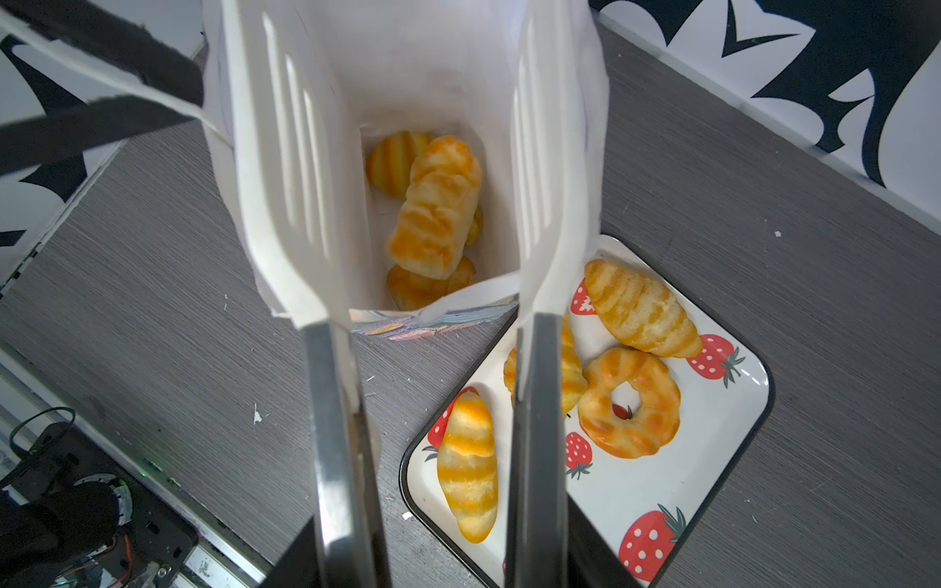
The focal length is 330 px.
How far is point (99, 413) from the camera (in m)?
0.363
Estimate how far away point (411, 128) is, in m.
0.329
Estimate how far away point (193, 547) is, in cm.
34.2
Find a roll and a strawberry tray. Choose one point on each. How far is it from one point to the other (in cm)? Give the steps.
Roll: at (638, 307), depth ≈ 32.9 cm
Strawberry tray: at (636, 486), depth ≈ 35.0 cm
Offset across the image ≈ 17.9 cm
Depth offset = 35.0 - 32.9 = 2.1 cm
Total distance = sqrt(offset across the image^2 + depth offset^2) = sqrt(17.9^2 + 2.1^2) = 18.0 cm
